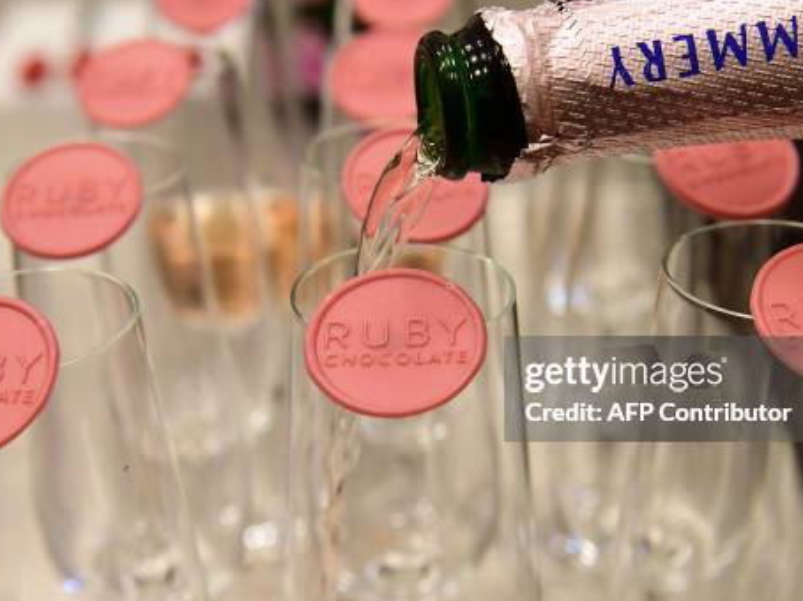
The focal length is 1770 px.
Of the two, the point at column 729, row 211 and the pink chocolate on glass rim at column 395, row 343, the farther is the point at column 729, row 211.
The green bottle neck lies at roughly 0.358 m from the camera.
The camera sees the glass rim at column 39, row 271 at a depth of 0.406 m.
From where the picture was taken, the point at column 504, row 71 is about 0.355 m away.
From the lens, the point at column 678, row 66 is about 0.355 m away.
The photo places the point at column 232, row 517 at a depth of 0.485 m.
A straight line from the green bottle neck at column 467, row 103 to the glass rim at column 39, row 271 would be 0.113 m long.
